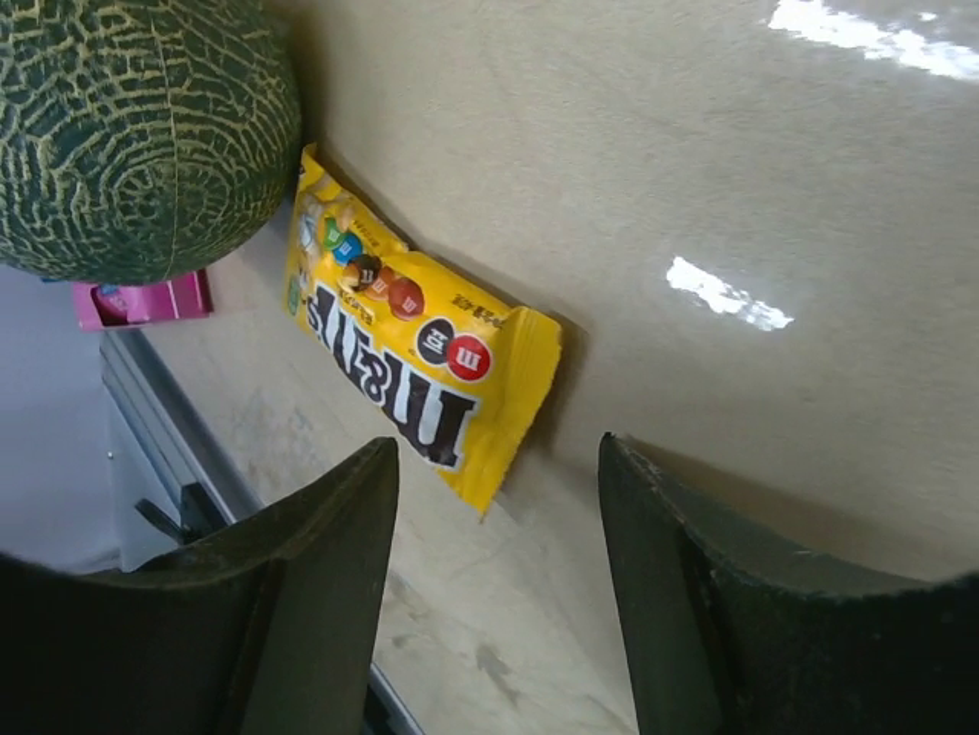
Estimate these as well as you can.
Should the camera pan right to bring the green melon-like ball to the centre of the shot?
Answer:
no
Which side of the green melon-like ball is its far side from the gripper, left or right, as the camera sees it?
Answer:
left
